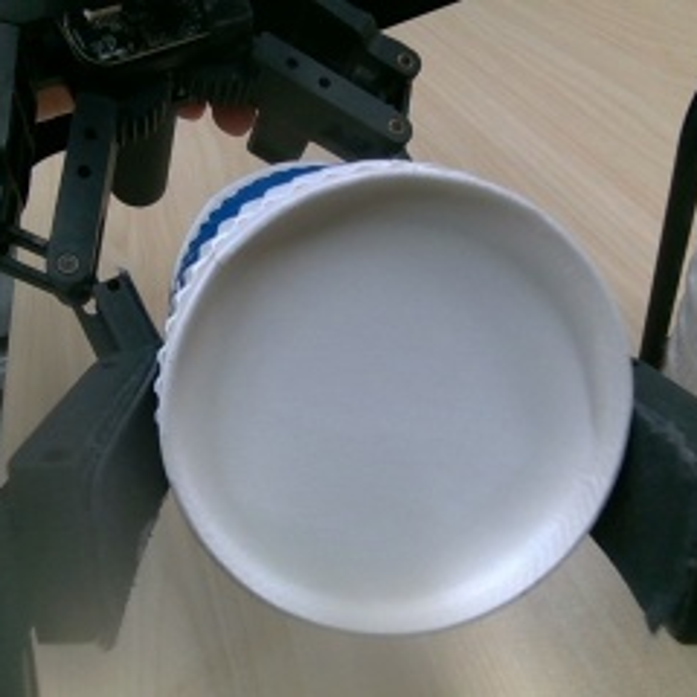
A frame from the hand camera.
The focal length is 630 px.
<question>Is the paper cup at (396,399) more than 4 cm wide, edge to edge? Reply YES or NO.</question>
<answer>YES</answer>
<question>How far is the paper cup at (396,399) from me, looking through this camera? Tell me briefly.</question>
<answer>From where the picture was taken, the paper cup at (396,399) is about 8.0 cm away.</answer>
